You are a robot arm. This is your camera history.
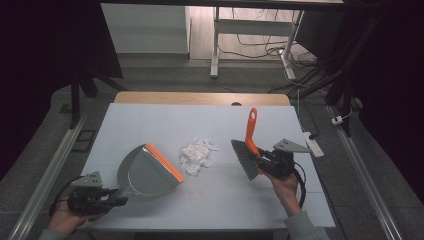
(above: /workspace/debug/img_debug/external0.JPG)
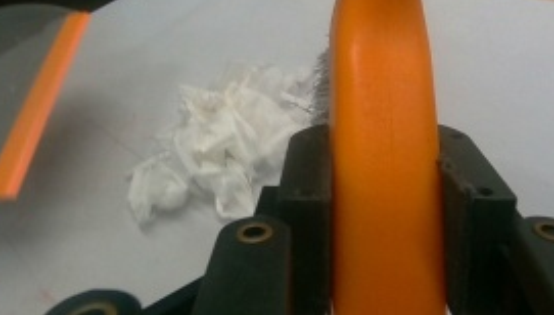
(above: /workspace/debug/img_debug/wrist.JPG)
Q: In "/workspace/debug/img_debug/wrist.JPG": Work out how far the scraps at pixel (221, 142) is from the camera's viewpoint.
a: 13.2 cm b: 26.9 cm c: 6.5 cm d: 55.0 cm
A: b
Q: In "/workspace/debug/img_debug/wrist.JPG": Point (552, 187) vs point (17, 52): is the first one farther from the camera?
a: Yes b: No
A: b
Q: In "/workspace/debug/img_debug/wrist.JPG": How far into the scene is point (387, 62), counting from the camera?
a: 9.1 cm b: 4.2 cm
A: a
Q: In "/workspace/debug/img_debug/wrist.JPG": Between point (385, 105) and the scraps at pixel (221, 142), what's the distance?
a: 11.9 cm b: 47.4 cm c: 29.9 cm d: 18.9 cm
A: d
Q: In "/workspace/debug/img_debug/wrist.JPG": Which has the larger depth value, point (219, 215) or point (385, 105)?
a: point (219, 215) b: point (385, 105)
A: a
